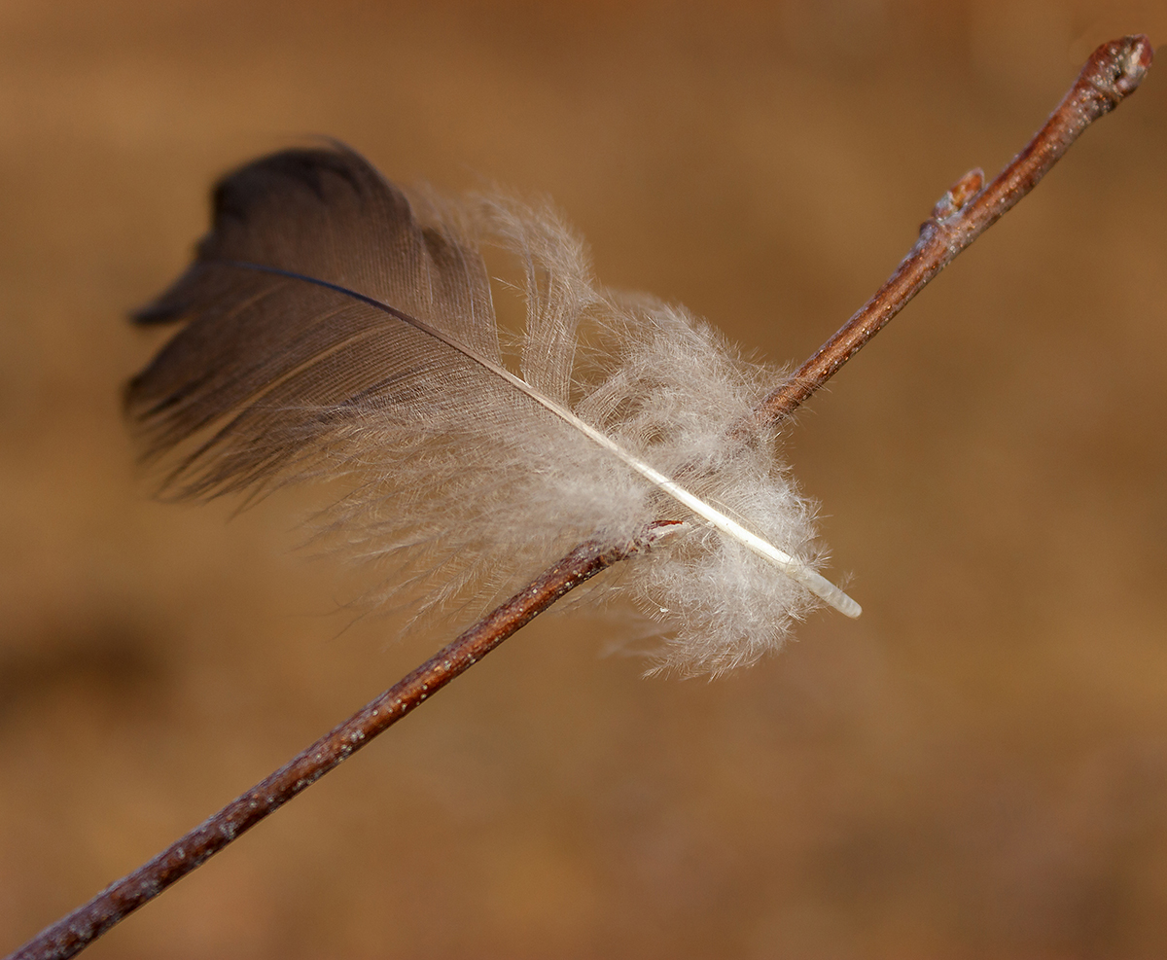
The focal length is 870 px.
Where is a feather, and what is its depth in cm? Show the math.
Position in the image: (454, 420)
Edge pixels: (186, 274), (857, 607)
Size in the image = √((857 - 186)² + (607 - 274)²) = 749 px
Real size ≈ 4.9 cm
Depth = focal length · real size / size in the image = 870 · 4.9 / 749 = 5.7 cm
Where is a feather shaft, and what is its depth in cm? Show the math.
Position in the image: (605, 443)
Edge pixels: (227, 261), (862, 611)
Size in the image = √((862 - 227)² + (611 - 261)²) = 725 px
Real size ≈ 4.5 cm
Depth = focal length · real size / size in the image = 870 · 4.5 / 725 = 5.4 cm
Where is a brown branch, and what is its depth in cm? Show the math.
Position in the image: (974, 214)
Edge pixels: (760, 417), (1146, 39)
Size in the image = √((1146 - 760)² + (417 - 39)²) = 540 px
Real size ≈ 3.3 cm
Depth = focal length · real size / size in the image = 870 · 3.3 / 540 = 5.3 cm
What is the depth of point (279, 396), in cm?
5.6
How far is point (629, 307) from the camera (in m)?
0.060
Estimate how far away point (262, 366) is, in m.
0.057
